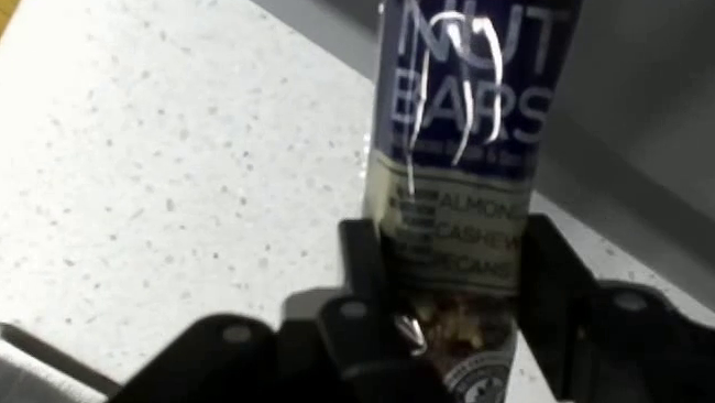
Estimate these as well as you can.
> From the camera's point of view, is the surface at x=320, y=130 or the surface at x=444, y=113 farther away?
the surface at x=320, y=130
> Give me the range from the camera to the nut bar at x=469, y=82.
14.4 cm
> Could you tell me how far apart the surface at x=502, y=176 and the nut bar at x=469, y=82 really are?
1.9 cm
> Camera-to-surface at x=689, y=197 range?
25.4 cm
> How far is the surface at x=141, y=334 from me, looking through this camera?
28.7 cm
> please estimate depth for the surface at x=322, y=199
26.3 cm
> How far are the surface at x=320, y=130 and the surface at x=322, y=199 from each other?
2.4 cm
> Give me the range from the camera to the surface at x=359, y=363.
10.9 cm
